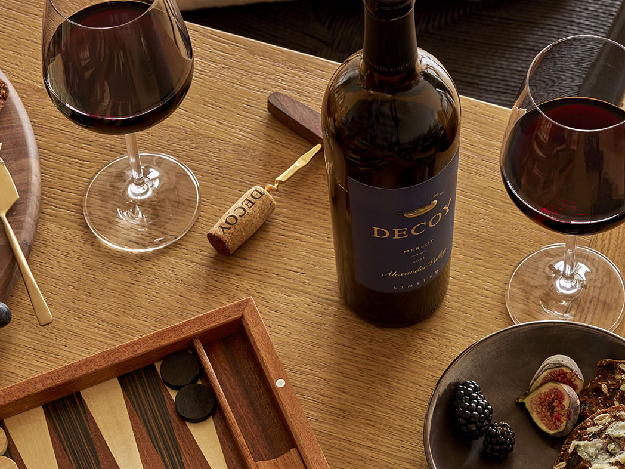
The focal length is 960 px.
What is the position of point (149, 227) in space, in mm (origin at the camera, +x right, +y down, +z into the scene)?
(-166, -7, 997)

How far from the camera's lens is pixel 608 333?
850mm

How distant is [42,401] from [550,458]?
1.45 feet

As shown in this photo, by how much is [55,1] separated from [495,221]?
0.46 metres

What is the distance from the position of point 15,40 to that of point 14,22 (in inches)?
1.1

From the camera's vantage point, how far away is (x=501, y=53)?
1.50m

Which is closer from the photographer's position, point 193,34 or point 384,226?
point 384,226

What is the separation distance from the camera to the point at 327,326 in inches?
36.5

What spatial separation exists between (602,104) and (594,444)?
0.28 meters

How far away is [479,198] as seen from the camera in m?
1.00

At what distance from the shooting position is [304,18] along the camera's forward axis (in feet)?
5.07

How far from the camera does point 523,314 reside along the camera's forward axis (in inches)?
35.9

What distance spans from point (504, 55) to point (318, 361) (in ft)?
2.52

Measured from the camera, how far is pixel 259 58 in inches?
43.7

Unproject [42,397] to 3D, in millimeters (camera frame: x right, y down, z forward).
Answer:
(-230, 140, 829)

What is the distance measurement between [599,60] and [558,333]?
10.6 inches

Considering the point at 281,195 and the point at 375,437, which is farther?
the point at 281,195

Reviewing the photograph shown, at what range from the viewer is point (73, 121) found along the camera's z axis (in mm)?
861

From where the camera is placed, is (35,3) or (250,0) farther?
(250,0)

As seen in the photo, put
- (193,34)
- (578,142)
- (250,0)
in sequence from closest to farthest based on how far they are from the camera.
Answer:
(578,142)
(193,34)
(250,0)

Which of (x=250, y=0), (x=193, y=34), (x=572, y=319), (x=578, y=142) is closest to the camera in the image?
(x=578, y=142)

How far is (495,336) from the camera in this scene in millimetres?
861

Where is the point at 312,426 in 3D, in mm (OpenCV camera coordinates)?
(0, 175, 871)
